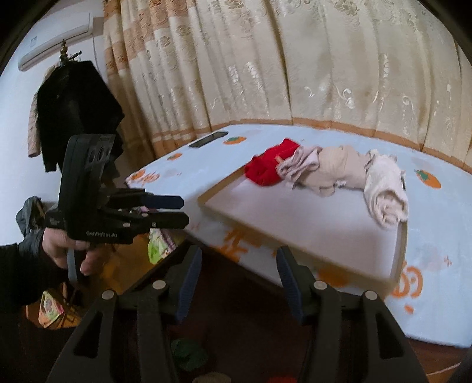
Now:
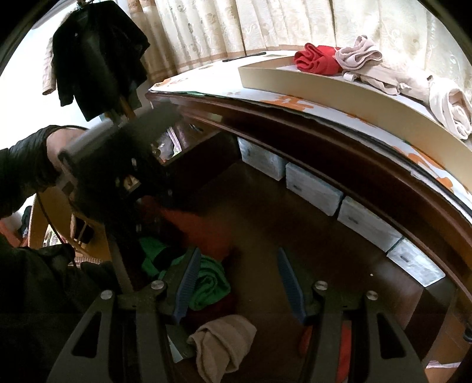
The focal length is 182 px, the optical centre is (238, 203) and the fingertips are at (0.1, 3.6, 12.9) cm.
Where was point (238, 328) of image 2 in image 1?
[219, 378]
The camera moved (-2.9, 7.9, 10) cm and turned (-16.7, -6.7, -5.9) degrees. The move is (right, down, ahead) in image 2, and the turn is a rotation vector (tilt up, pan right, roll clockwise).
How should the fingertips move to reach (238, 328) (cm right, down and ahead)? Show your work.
Match in image 1: (219, 378)
Lens distortion: too large to triangulate
Depth ≈ 14.9 cm
Right of the camera ≈ 0.1 cm
Down from the camera ≈ 12.4 cm
Offset = (right, down, depth) - fingertips = (0.1, 12.4, 14.9) - (0.1, 3.6, 12.9) = (0.0, 8.8, 2.0) cm
Between the fingers? no
